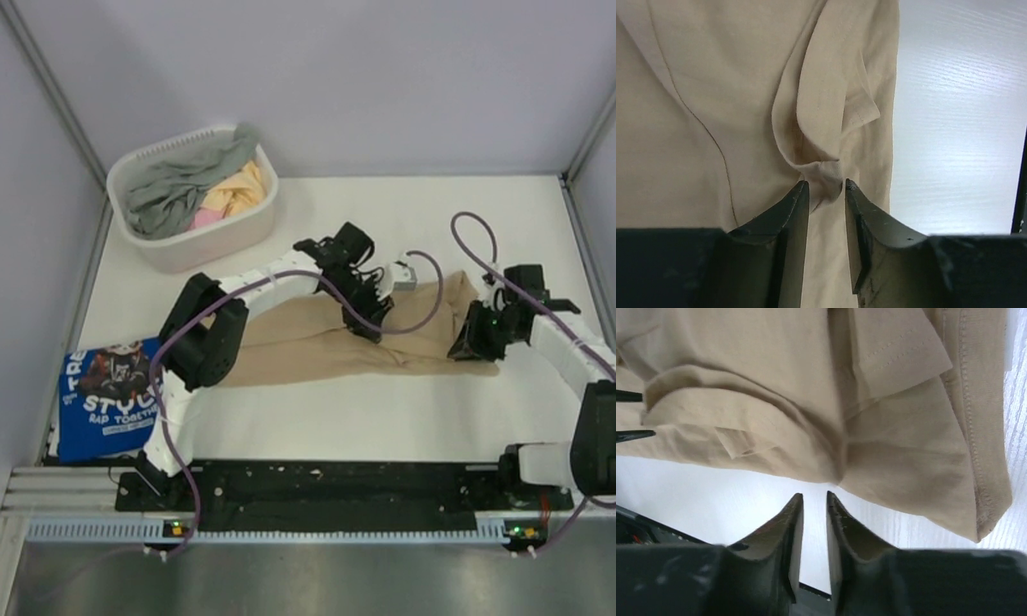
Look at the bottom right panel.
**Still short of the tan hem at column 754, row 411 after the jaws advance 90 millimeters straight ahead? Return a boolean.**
false

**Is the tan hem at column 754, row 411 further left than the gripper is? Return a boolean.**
true

